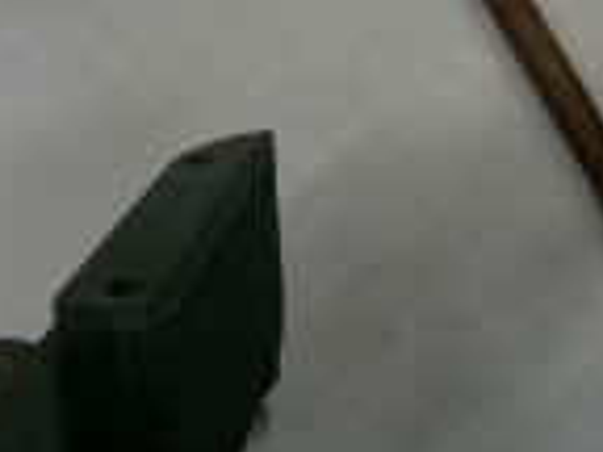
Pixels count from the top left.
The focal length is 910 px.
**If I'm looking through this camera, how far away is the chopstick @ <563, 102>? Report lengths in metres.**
~0.123 metres

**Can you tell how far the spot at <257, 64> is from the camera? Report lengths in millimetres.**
~125 millimetres

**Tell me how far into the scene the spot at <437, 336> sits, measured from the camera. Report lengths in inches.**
~5.0 inches

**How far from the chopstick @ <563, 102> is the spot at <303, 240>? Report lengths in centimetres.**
~4.1 centimetres

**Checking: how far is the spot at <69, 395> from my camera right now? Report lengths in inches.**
~2.8 inches

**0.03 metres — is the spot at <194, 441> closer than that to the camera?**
nope

